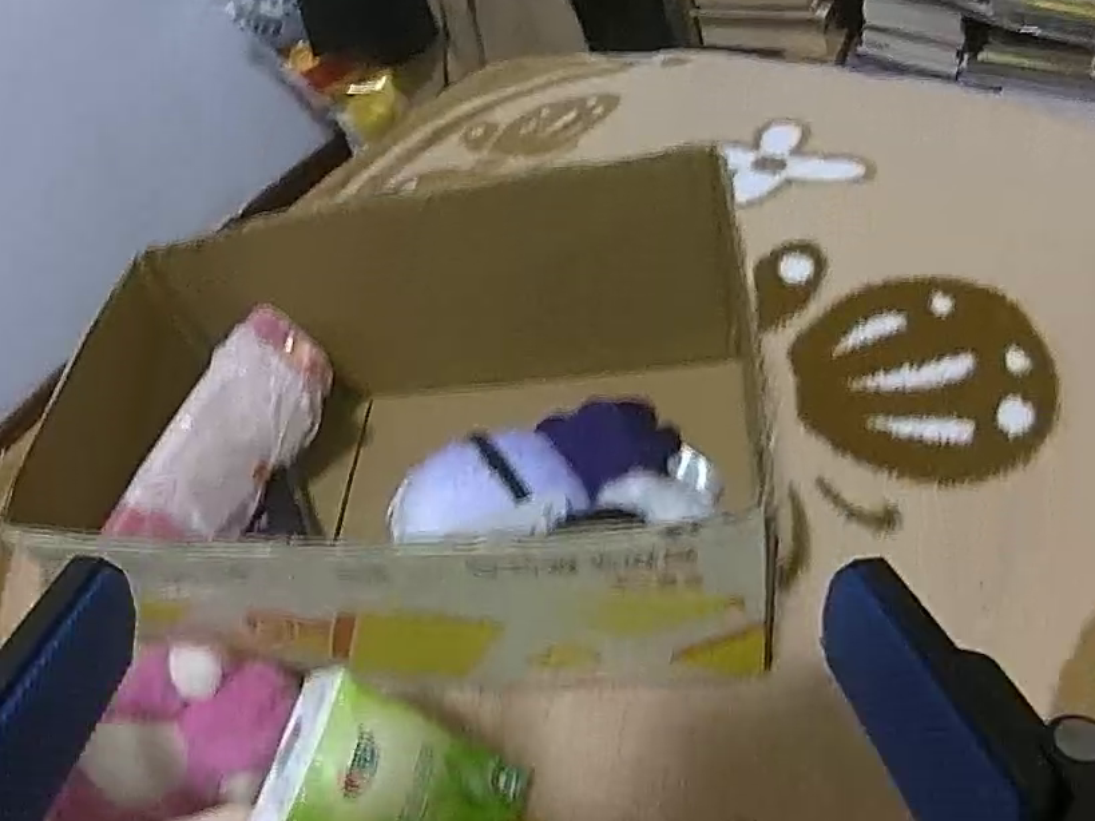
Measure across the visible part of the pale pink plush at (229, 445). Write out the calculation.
Actual size ≈ 4.5 cm
Edge pixels: (177, 412), (273, 474)
Size in pixels = √((273 − 177)² + (474 − 412)²) = 114 px
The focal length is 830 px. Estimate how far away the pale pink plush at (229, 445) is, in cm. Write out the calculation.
Depth = focal length × actual size ÷ size in pixels = 830 × 4.5 ÷ 114 = 32.8 cm
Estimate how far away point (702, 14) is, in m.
1.085
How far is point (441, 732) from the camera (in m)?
0.215
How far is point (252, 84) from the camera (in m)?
1.259
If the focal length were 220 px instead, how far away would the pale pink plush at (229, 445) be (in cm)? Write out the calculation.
Depth = focal length × actual size ÷ size in pixels = 220 × 4.5 ÷ 114 = 8.7 cm
